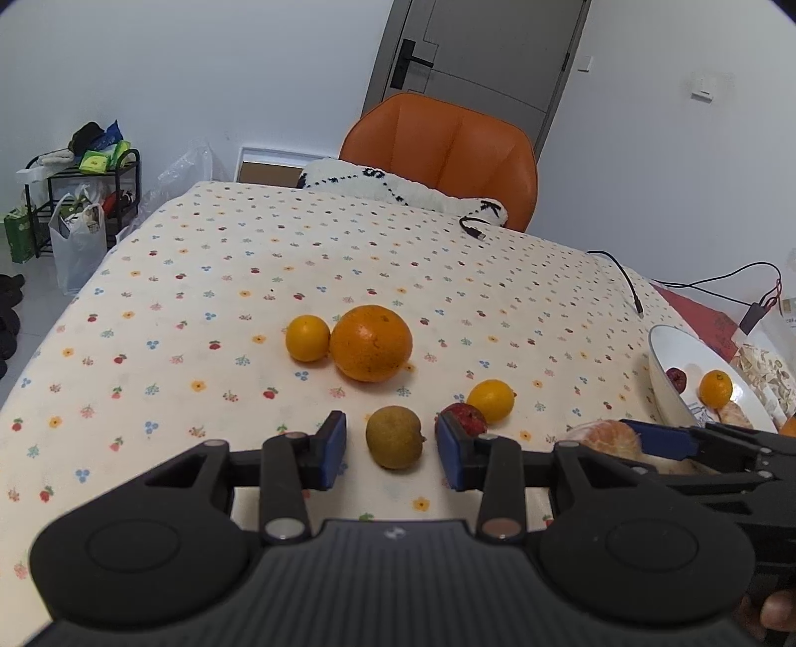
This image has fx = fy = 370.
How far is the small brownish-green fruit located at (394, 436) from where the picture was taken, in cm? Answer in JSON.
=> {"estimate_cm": 15}
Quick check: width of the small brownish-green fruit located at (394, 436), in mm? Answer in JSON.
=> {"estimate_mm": 26}
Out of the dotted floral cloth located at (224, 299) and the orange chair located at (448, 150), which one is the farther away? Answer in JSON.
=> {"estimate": "orange chair"}
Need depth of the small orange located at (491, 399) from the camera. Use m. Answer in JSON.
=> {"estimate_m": 0.19}
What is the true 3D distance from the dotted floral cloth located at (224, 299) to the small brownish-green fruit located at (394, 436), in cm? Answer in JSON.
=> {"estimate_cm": 15}
